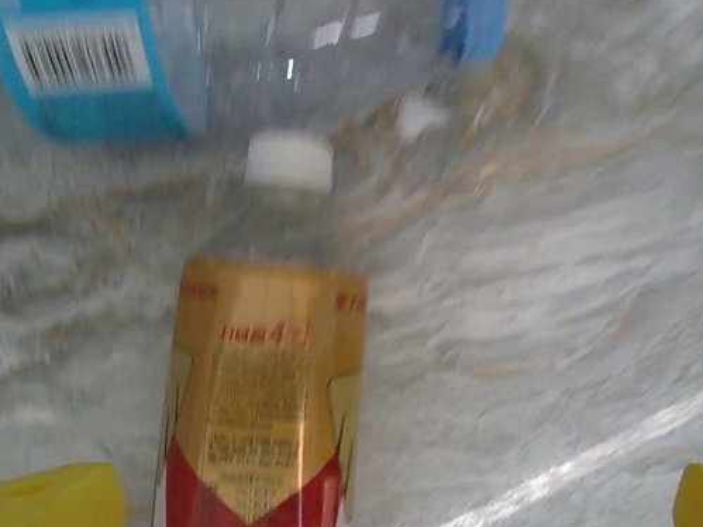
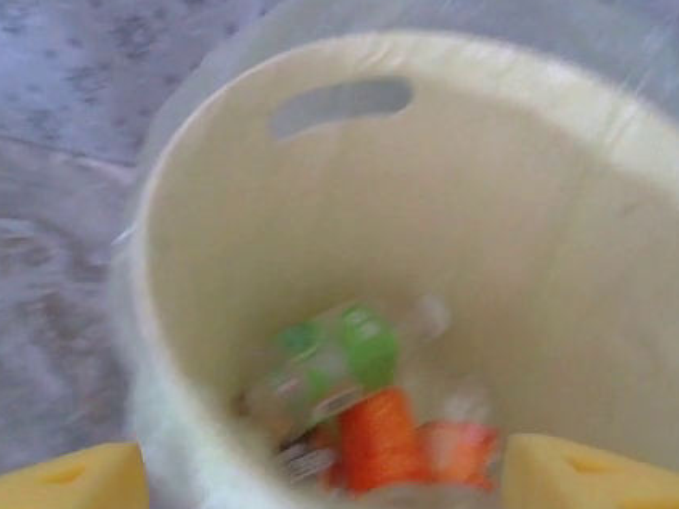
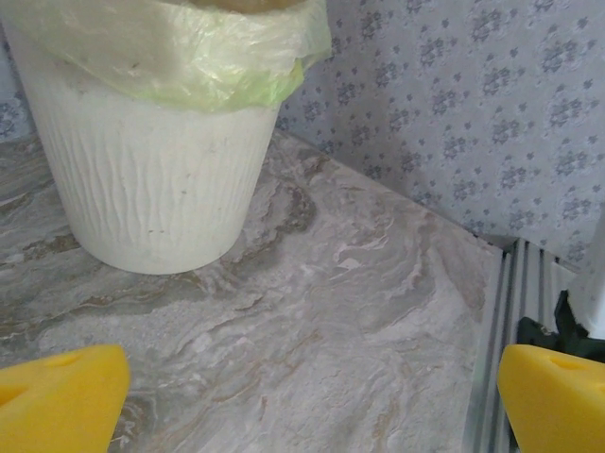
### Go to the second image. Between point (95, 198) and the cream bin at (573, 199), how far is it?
45.8 cm

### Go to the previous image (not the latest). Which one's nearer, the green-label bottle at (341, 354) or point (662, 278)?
Point (662, 278)

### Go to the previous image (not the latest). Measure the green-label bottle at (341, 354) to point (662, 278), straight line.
19.4 cm

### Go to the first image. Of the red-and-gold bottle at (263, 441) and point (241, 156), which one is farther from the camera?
Point (241, 156)

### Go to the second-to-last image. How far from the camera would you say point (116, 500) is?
8.2 cm

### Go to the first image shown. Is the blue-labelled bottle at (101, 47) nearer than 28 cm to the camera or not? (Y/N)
Y

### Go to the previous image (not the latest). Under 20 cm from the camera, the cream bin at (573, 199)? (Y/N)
N

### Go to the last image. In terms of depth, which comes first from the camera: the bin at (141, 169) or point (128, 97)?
Point (128, 97)

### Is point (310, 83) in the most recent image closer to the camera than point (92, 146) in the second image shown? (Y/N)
N

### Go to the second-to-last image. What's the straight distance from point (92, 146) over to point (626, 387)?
53.8 cm

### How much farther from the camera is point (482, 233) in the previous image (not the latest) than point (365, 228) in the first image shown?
18.0 cm

